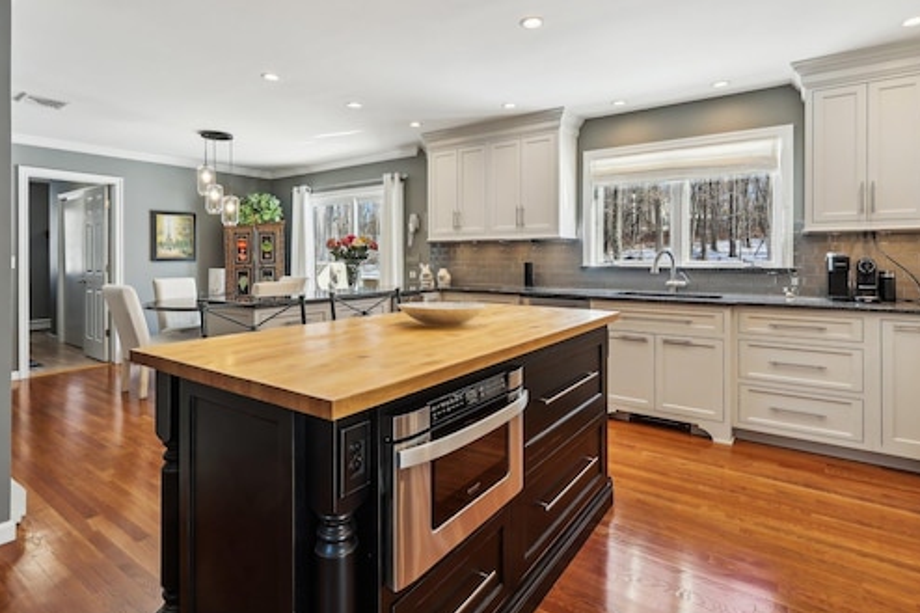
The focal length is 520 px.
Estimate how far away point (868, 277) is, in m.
3.234
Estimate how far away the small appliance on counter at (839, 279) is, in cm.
340.2
